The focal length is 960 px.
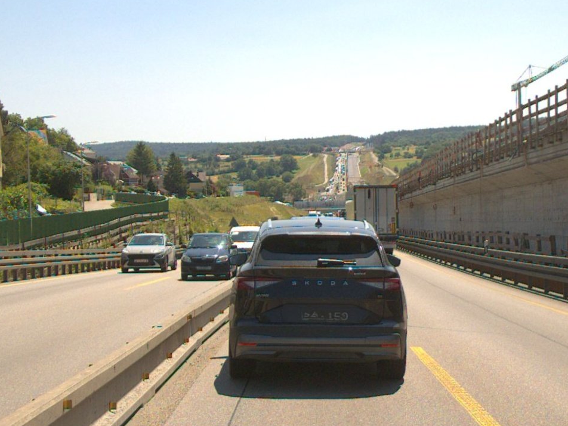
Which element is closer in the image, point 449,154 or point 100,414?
point 100,414

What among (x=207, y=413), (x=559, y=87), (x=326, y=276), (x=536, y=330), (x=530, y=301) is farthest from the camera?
(x=559, y=87)

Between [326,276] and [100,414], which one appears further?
[326,276]

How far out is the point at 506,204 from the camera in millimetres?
47118

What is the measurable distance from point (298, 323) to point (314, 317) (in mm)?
174

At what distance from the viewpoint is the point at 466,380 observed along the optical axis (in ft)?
32.2

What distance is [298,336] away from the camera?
28.9 feet

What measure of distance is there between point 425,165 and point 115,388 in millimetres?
66479

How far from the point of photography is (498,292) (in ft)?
81.0

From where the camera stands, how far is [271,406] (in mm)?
8378

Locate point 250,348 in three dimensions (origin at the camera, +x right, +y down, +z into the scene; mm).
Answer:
(-307, 1189, 8865)

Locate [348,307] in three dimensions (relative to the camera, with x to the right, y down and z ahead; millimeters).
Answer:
(597, 836, 8919)

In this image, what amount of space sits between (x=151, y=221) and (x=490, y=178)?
22972 mm

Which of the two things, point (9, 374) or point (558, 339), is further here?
point (558, 339)

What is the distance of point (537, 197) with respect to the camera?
4041cm

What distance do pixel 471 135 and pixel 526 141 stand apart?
1245 cm

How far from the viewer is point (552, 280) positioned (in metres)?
27.6

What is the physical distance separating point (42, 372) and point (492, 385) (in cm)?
477

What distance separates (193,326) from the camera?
40.1ft

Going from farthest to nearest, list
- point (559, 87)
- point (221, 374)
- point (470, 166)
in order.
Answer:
point (470, 166), point (559, 87), point (221, 374)

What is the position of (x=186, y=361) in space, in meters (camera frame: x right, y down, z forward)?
(-1.11, 1.61, 11.03)

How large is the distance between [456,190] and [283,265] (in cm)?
5233

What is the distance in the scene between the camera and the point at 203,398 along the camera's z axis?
8969 millimetres
